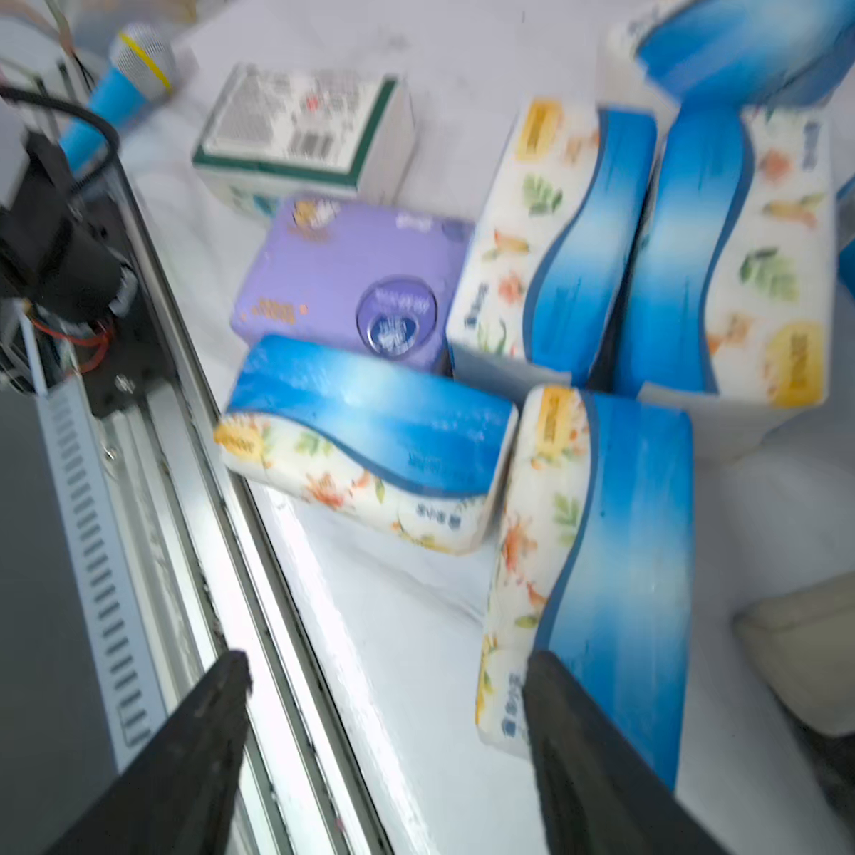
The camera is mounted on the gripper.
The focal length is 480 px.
How much left-right adjustment before the fingers are lined up with the blue-and-white tissue pack at (370, 437)?

0.9 cm left.

would 6 cm of forward travel leave the gripper short of the blue-and-white tissue pack at (370, 437)

Yes.

